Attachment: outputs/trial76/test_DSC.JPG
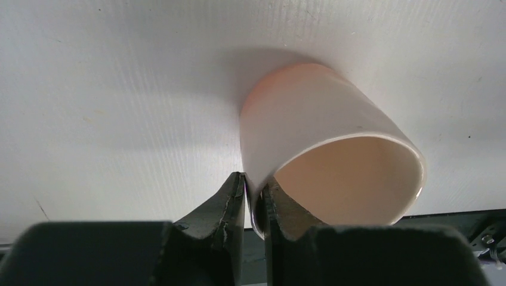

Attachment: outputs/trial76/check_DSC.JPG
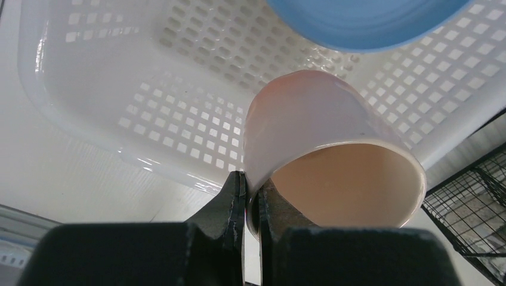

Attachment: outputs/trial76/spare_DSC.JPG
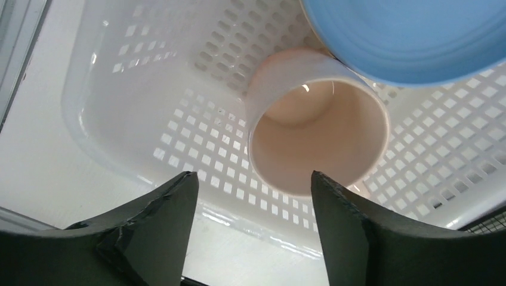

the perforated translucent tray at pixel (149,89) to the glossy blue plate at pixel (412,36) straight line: 204 mm
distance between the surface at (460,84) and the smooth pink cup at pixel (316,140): 125 mm
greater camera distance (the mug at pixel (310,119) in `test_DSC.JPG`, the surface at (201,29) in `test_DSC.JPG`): the surface at (201,29) in `test_DSC.JPG`
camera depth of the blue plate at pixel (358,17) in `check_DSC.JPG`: 212 mm
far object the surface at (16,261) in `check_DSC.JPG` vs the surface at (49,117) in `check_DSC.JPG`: the surface at (16,261) in `check_DSC.JPG`
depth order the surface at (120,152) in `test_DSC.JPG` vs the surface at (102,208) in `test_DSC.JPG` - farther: the surface at (102,208) in `test_DSC.JPG`
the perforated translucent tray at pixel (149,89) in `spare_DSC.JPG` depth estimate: 177 mm
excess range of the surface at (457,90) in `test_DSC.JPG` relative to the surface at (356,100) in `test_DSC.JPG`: 68 mm
